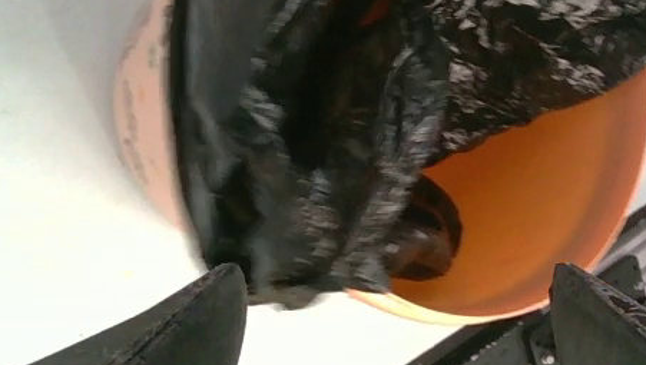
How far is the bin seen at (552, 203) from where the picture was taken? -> 32.3 cm
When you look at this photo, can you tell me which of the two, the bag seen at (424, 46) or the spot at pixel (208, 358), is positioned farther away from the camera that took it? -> The bag seen at (424, 46)
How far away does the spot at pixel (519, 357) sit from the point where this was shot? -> 58.6 cm
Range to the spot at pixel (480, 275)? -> 29.3 cm
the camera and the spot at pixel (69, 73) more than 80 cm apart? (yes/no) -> No
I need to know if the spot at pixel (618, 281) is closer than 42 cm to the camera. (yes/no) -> No
